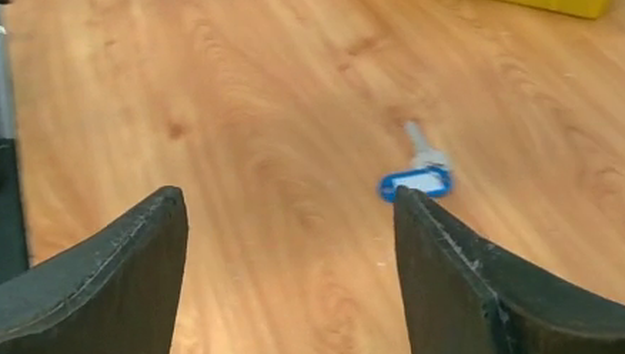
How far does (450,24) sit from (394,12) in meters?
0.050

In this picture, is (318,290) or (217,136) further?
(217,136)

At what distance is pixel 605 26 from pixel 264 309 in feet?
1.200

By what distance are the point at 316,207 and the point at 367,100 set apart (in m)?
0.105

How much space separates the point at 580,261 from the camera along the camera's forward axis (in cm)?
37.4

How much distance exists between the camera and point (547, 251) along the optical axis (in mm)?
379

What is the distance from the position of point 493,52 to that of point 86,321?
1.520ft

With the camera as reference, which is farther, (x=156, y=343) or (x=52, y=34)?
(x=52, y=34)

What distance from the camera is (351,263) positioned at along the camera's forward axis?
381 millimetres

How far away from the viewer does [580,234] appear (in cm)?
38.5

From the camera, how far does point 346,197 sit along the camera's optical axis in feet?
1.349

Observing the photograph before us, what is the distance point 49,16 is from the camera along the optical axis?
55.7 centimetres

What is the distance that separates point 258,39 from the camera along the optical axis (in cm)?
51.9

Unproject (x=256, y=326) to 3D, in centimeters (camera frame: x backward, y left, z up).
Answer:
(-35.9, 3.3, -8.5)

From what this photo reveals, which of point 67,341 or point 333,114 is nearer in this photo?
point 67,341

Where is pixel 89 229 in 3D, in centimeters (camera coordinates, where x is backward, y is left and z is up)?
(-40.6, 14.9, -3.4)

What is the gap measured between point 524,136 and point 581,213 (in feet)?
0.228

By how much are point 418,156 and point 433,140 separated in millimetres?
20

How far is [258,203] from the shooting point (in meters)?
0.413

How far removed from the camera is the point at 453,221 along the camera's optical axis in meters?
0.118

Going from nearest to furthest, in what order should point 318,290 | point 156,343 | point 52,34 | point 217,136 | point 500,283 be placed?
point 500,283, point 156,343, point 318,290, point 217,136, point 52,34

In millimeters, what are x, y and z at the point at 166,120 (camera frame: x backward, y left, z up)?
(-464, 112, 44)

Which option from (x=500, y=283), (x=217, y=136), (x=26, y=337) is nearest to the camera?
(x=26, y=337)
